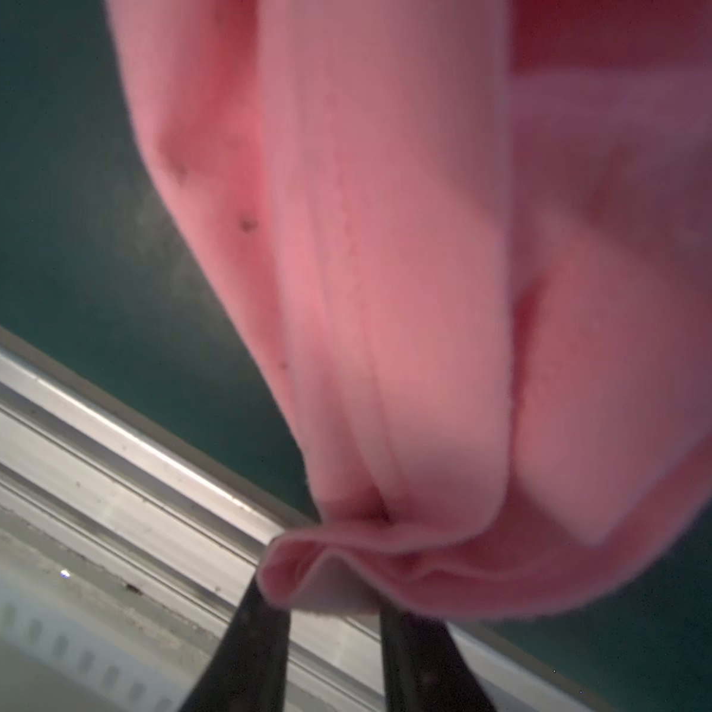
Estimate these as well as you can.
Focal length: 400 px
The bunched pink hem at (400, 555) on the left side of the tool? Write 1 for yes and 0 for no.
0
